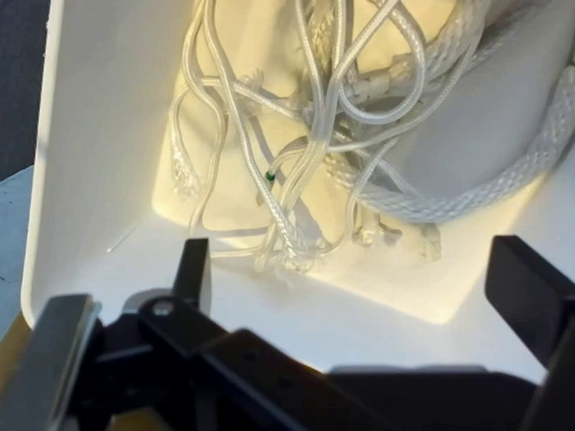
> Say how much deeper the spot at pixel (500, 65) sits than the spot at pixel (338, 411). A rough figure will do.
0.25m.
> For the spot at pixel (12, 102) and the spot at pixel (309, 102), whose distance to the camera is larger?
The spot at pixel (12, 102).
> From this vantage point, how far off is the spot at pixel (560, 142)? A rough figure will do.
0.33m.
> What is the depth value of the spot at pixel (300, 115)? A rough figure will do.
0.36m.
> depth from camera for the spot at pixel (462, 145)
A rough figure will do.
0.35m.
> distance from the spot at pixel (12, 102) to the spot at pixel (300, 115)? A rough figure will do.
1.19m.
